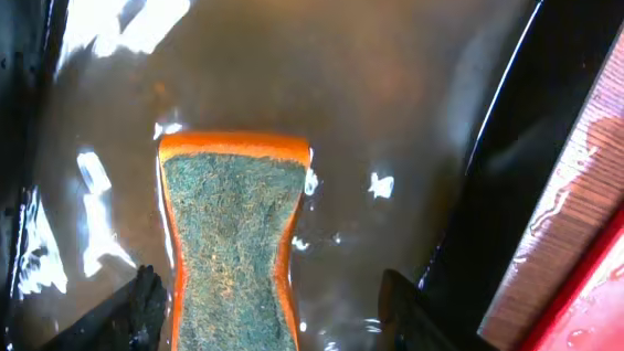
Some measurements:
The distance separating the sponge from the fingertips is 3.8 centimeters.
